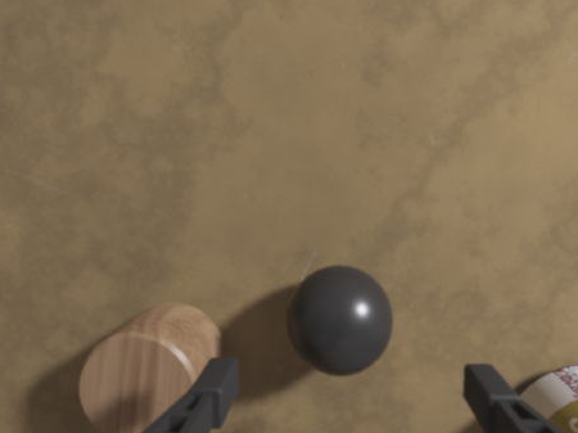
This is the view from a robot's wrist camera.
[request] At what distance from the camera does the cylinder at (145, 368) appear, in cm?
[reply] 13.4 cm
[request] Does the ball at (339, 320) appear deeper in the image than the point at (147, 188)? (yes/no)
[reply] no
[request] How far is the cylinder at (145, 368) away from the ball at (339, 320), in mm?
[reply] 72 mm
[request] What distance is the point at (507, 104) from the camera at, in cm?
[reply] 13.6 cm
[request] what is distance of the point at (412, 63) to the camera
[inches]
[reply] 5.5 in
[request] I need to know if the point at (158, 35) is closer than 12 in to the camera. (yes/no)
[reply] yes
